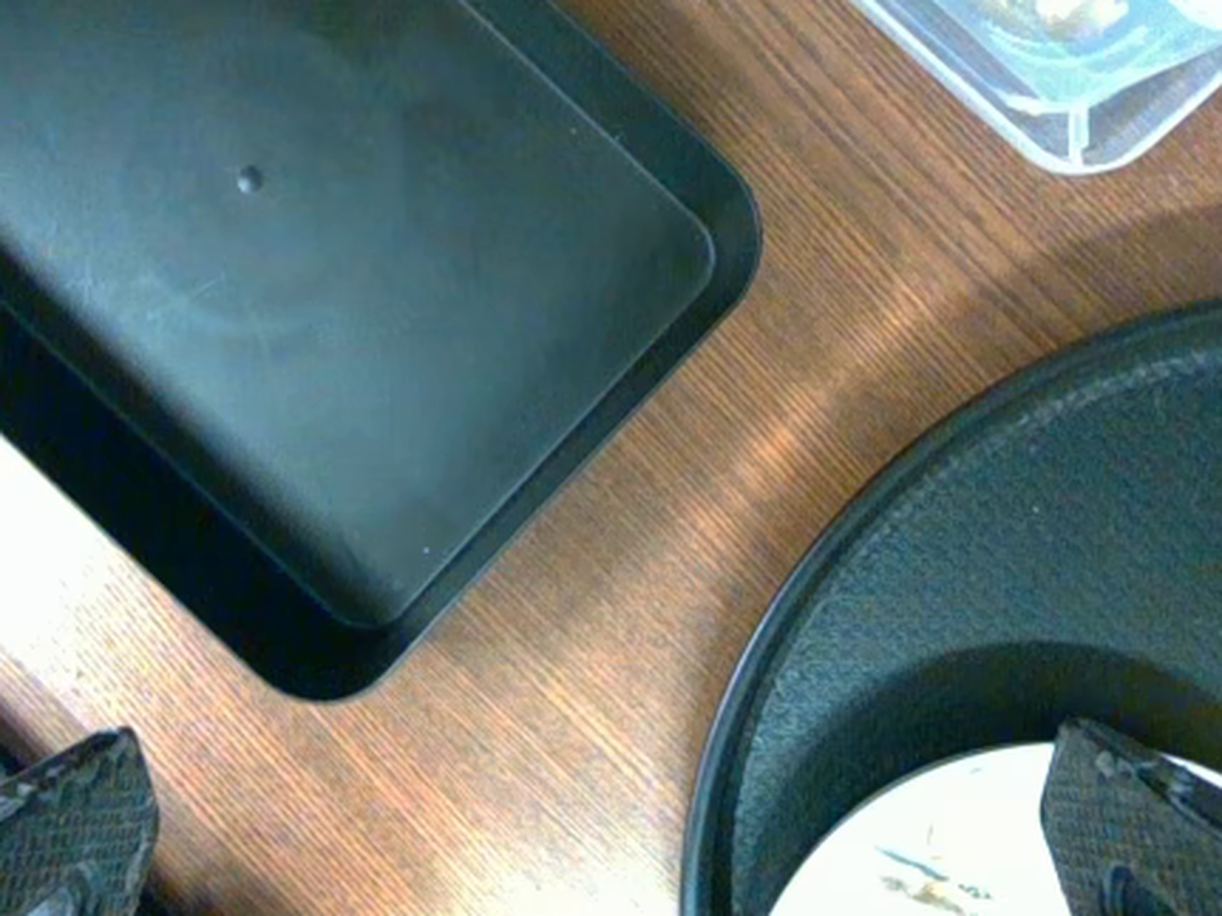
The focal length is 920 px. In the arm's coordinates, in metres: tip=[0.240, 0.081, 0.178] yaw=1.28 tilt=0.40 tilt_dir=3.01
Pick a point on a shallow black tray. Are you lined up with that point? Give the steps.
Shallow black tray: pixel (1129, 557)
Spot straight below the gripper: (642, 519)
Offset right in the picture ≈ 0.145 m
Offset up in the picture ≈ -0.008 m
Picture right, in the arm's axes = (cos(yaw), sin(yaw)) = (cos(1.28), sin(1.28)) = (0.287, 0.958)
Picture up, in the arm's axes = (-sin(yaw), cos(yaw)) = (-0.958, 0.287)
Move = offset right × picture right + offset up × picture up = 0.145 × (0.287, 0.958) + (-0.008) × (-0.958, 0.287) = (0.049, 0.137) m
Target = tip + move = (0.240, 0.081) + (0.049, 0.137) = (0.289, 0.218) m
Distance to move = √(0.049² + 0.137²) = 0.145 m
Lined up (within 0.02 m)? 0.145 ≥ 0.02, so no
